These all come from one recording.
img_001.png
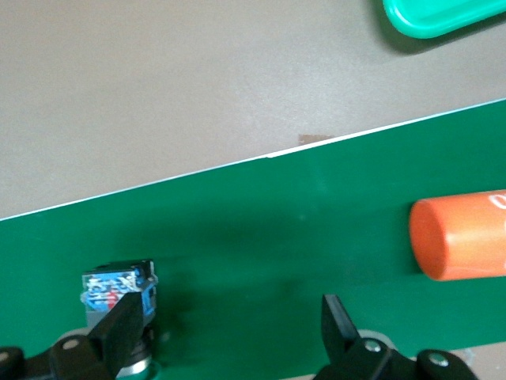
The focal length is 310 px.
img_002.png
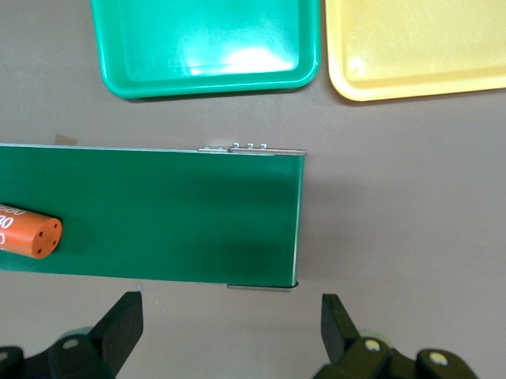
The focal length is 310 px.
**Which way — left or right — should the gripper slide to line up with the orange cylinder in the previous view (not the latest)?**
Right.

